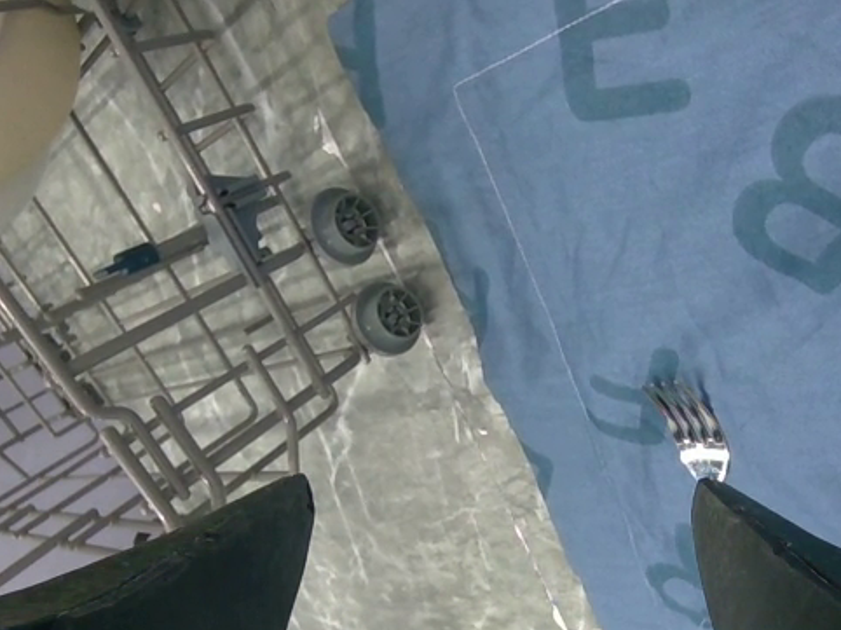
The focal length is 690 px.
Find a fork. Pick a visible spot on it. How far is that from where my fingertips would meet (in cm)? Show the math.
Where the fingertips would meet: at (497, 497), depth ≈ 14.9 cm
Fork: at (690, 419), depth ≈ 28.2 cm
Forward = object depth - fingertip depth = 28.2 - 14.9 = 13.3 cm
Right of the fingertips ≈ 7.5 cm
Down from the fingertips ≈ -1.5 cm
Distance = √(forward² + right² + down²) = √(13.3² + 7.5² + (-1.5)²) = 15.3 cm
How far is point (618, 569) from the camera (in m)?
0.364
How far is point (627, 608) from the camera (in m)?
0.377
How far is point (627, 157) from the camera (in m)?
0.239
